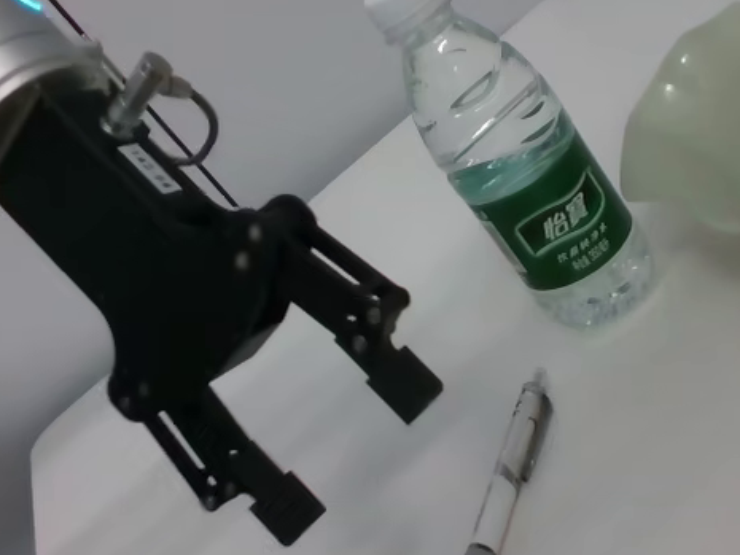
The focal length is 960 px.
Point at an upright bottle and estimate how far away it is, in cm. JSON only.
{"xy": [530, 183], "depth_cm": 40.4}
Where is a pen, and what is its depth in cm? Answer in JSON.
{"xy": [502, 501], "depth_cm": 38.3}
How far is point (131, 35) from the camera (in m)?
0.77
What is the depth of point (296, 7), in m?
0.80
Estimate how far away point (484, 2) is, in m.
0.85
